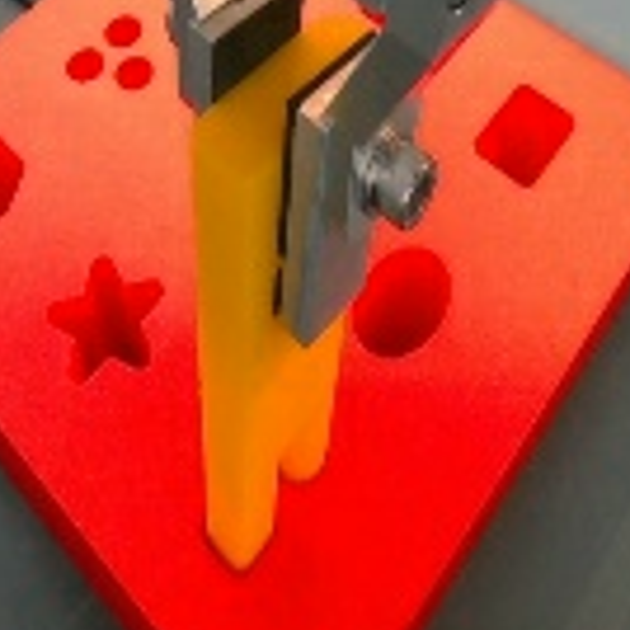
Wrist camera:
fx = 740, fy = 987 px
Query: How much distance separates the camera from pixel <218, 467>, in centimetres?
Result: 16.3 centimetres
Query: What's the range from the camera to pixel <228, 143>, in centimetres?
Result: 11.5 centimetres
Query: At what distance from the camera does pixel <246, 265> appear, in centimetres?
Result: 12.2 centimetres
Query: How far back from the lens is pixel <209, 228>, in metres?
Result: 0.123 metres
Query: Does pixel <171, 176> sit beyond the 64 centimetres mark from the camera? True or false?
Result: false
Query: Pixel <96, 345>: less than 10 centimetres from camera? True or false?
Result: false
